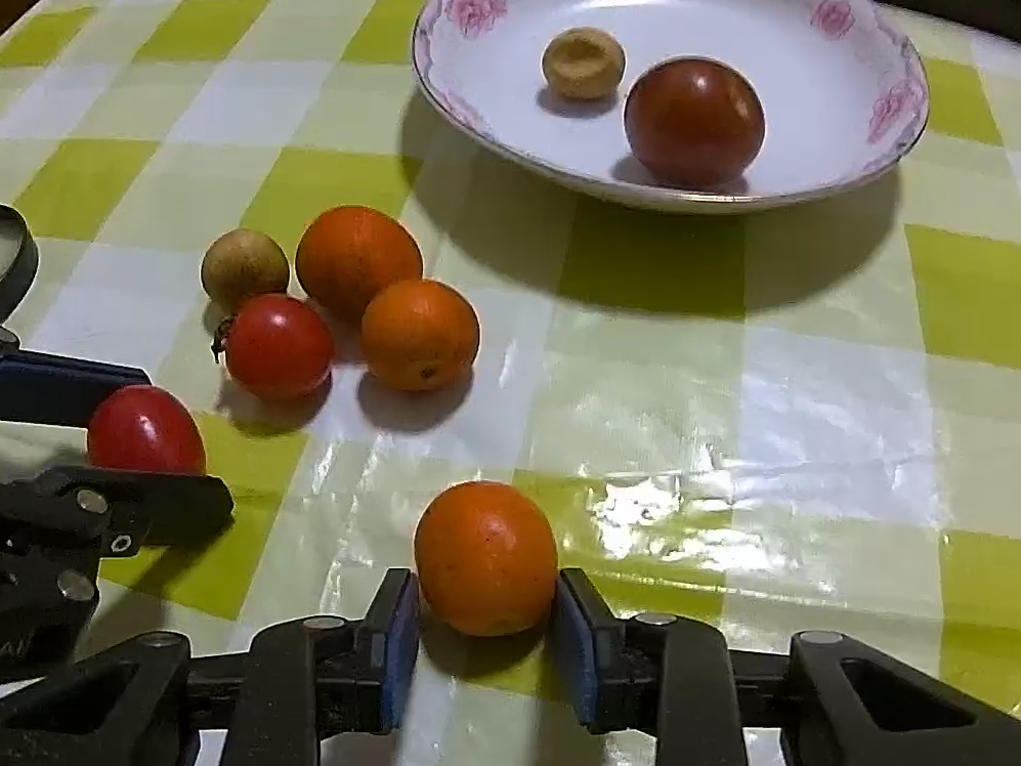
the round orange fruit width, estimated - 0.027 m.
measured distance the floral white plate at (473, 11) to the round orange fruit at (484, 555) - 0.224 m.
